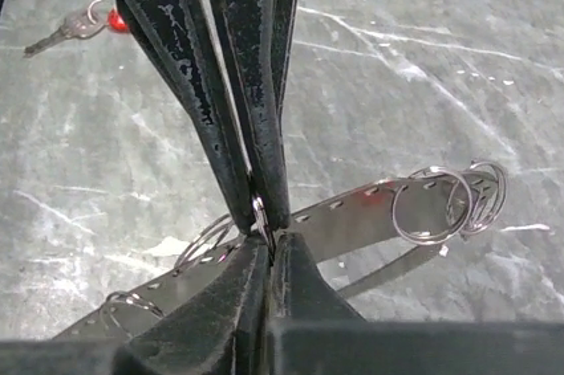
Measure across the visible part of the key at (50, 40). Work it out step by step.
True size ≈ 5.2 cm
Opposite edges: (24, 55), (97, 16)
Size in pixels = √((97 − 24)² + (55 − 16)²) = 83 px
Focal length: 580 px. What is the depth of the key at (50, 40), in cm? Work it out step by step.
Distance from the camera = focal length × true size ÷ size in pixels = 580 × 5.2 ÷ 83 = 36.3 cm
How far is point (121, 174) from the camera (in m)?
0.32
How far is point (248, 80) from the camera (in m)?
0.12
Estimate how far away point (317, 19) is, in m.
0.39
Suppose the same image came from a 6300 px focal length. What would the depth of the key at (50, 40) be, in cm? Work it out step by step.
Distance from the camera = focal length × true size ÷ size in pixels = 6300 × 5.2 ÷ 83 = 394.7 cm
